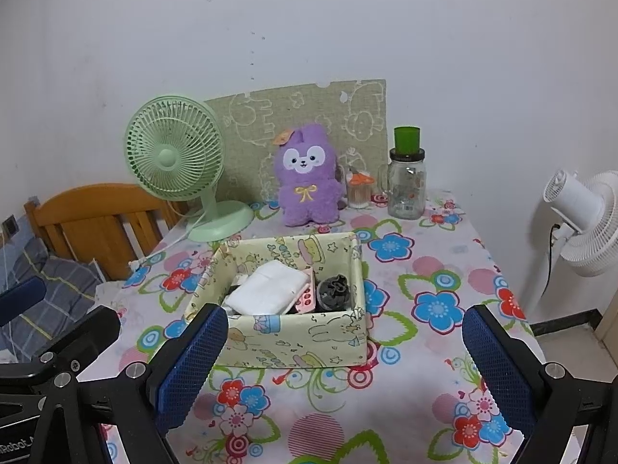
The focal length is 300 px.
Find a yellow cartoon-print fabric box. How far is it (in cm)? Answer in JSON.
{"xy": [334, 338], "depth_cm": 28.9}
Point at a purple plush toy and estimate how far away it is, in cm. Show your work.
Position in the image: (304, 162)
Edge pixels: (277, 179), (335, 171)
Apparent size = √((335 − 277)² + (179 − 171)²) = 59 px
Physical size ≈ 12.5 cm
Distance = focal length × physical size ÷ apparent size = 300 × 12.5 ÷ 59 = 63.6 cm
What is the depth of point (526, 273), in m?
0.861
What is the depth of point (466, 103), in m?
0.624
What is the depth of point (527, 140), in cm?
65.5
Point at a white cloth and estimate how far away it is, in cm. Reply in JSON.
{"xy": [275, 286], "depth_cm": 33.9}
